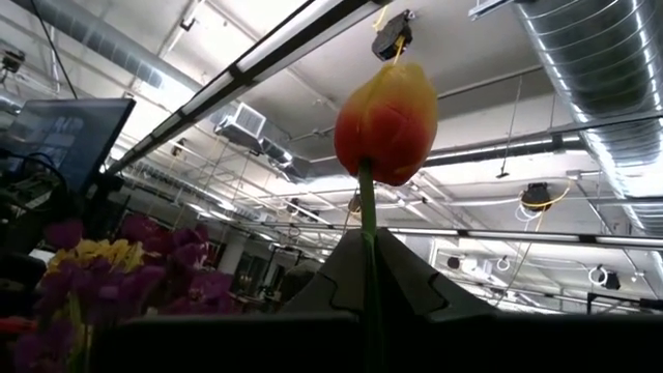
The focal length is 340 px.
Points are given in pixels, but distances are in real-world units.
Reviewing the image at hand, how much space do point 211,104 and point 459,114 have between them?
1880 millimetres

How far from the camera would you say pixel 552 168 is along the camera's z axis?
8.981 ft

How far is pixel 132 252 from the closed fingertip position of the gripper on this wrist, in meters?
0.25

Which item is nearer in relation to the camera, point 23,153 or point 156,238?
point 156,238

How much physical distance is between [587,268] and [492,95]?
2242 mm

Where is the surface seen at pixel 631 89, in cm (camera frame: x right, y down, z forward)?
(137.4, -45.4, 154.6)

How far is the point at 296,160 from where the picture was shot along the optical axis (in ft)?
12.55

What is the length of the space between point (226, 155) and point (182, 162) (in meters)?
0.70

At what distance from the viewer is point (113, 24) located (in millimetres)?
2834

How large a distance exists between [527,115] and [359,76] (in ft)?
4.16

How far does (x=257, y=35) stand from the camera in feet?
8.05

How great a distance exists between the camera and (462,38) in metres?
2.04

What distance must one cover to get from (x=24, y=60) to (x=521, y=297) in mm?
6016

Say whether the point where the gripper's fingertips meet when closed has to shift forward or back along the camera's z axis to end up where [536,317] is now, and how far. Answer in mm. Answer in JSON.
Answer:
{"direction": "back", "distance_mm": 74}

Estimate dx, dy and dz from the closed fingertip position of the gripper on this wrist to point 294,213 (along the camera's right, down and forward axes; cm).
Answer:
(-59.4, 35.5, 454.0)

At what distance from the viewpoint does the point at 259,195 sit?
4669 millimetres

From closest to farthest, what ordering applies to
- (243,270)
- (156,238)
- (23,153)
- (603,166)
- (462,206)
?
(156,238)
(23,153)
(603,166)
(462,206)
(243,270)

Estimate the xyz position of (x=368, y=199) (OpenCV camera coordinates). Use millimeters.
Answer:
(10, 4, 108)

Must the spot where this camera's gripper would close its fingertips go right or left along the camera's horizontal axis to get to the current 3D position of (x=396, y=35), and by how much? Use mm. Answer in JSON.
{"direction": "right", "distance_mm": 344}

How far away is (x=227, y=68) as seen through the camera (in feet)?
6.57

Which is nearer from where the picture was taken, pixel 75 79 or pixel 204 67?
pixel 204 67

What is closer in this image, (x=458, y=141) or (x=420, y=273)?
(x=420, y=273)

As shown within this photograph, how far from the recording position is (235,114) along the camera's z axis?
10.668 ft

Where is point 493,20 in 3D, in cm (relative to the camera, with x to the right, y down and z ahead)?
(88.5, -94.2, 187.6)

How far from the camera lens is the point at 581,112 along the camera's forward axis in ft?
5.80

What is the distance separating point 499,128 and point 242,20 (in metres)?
2.11

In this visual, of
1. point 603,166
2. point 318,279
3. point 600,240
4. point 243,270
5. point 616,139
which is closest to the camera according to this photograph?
point 318,279
